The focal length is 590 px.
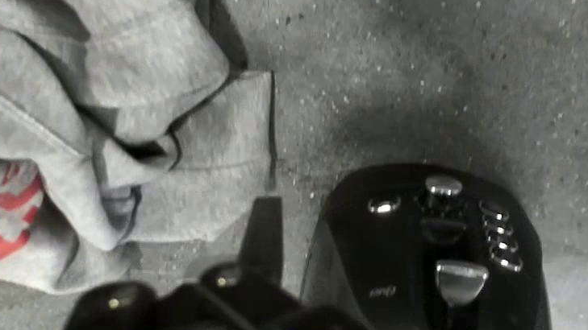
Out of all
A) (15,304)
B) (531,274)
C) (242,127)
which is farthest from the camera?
(15,304)

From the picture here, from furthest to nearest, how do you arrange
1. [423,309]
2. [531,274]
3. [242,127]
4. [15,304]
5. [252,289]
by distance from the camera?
[15,304], [242,127], [531,274], [423,309], [252,289]

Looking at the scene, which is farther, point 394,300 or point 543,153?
point 543,153

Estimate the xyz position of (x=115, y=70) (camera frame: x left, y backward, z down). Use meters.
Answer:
(0.098, -0.332, -0.052)

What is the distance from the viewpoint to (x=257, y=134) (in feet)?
1.342

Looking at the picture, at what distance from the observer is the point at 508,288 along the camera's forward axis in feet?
1.066

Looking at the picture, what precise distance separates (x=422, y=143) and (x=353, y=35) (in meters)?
0.095

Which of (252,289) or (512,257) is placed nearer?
(252,289)

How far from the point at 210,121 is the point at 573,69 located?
0.248m

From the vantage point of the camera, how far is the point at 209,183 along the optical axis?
0.410 meters

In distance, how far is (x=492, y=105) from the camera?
40.8cm

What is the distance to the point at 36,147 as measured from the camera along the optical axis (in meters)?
0.304

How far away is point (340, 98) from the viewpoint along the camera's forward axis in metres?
0.421

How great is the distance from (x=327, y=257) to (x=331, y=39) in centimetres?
14.7

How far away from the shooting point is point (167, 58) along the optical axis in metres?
0.336

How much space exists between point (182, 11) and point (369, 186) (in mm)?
170

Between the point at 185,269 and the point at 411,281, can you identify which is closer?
the point at 411,281

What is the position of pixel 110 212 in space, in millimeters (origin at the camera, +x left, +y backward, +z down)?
(123, -409, 32)

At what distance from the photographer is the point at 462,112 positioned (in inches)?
16.27

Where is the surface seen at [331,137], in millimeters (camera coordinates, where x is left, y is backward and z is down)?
(-28, -436, -21)

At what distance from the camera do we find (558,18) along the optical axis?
1.229 ft

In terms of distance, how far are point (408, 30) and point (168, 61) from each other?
0.160m
